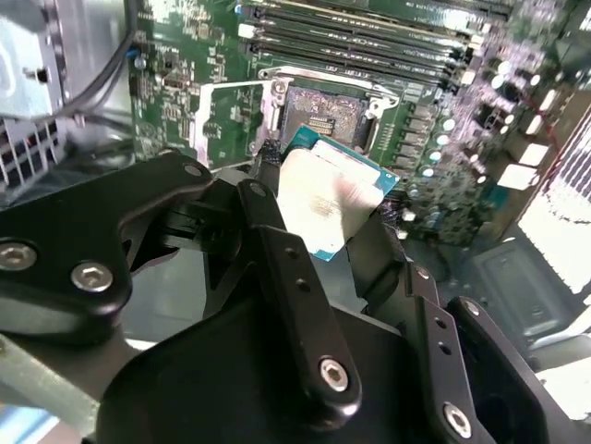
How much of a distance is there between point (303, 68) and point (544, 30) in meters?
0.160

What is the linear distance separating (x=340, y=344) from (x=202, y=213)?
5.4cm

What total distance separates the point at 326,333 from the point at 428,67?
0.238 m

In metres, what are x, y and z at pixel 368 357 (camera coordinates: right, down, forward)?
(0.016, 0.029, 0.079)

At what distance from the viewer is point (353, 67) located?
25.3 centimetres

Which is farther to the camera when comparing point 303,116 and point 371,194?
point 303,116

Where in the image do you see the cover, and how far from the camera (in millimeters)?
(231, 114), 276 millimeters

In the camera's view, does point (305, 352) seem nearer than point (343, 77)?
Yes

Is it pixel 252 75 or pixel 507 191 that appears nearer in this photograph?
pixel 252 75

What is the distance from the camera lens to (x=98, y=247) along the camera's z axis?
0.066 metres

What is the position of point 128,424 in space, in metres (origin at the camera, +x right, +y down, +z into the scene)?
(-0.022, 0.028, 0.049)

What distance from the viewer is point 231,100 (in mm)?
270

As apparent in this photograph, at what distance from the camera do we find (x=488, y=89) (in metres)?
0.261

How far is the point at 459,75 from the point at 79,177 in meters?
0.313

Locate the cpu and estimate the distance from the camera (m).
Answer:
(332, 196), 0.146 m

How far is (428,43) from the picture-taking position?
24.2 centimetres

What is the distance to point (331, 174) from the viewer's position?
0.139m

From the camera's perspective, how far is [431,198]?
31.4 centimetres

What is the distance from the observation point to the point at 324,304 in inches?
2.97
